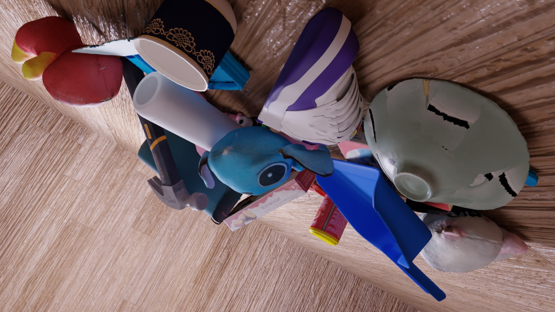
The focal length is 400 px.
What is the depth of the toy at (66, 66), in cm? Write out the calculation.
Opposite edges: (18, 28), (114, 97)
True size: about 20.4 cm
Size in pixels = sqrt((114 - 18)^2 + (97 - 28)^2) = 118 px
Depth = focal length * true size / size in pixels = 400 * 20.4 / 118 = 69.2 cm
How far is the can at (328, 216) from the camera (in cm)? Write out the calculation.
Opposite edges: (328, 196), (311, 234)
True size: about 8.7 cm
Size in pixels = sqrt((328 - 311)^2 + (234 - 196)^2) = 42 px
Depth = focal length * true size / size in pixels = 400 * 8.7 / 42 = 82.9 cm
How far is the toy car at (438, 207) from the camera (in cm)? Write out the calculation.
Opposite edges: (407, 204), (480, 214)
True size: about 10.9 cm
Size in pixels = sqrt((480 - 407)^2 + (214 - 204)^2) = 74 px
Depth = focal length * true size / size in pixels = 400 * 10.9 / 74 = 58.9 cm
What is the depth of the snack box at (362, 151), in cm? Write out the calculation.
Opposite edges: (356, 129), (448, 211)
True size: about 16.9 cm
Size in pixels = sqrt((448 - 356)^2 + (211 - 129)^2) = 123 px
Depth = focal length * true size / size in pixels = 400 * 16.9 / 123 = 55.0 cm
